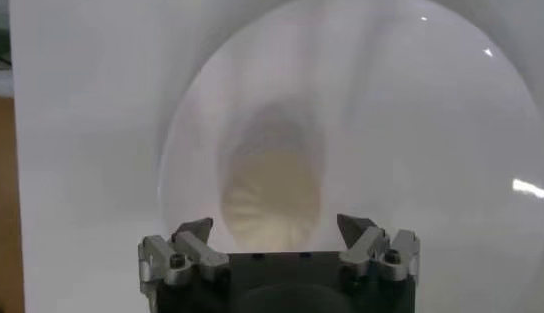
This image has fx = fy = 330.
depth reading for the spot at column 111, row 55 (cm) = 27
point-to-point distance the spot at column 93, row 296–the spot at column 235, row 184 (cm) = 16
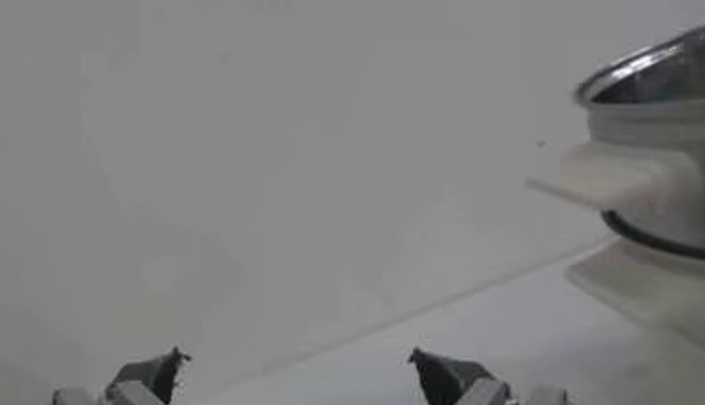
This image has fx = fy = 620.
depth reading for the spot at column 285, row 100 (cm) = 61
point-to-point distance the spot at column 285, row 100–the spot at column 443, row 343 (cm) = 28
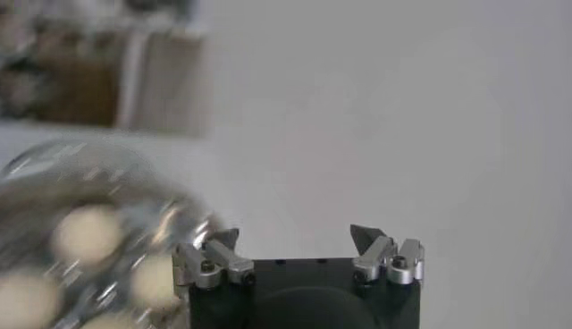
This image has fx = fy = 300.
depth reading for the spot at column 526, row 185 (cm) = 37
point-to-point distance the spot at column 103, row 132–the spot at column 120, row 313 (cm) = 63
